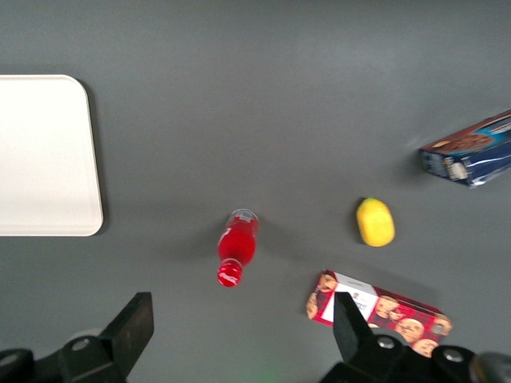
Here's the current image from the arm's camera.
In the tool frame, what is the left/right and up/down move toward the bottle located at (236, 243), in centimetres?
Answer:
left: 2.1, down: 4.8
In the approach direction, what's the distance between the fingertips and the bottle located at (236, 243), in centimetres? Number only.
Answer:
24.9
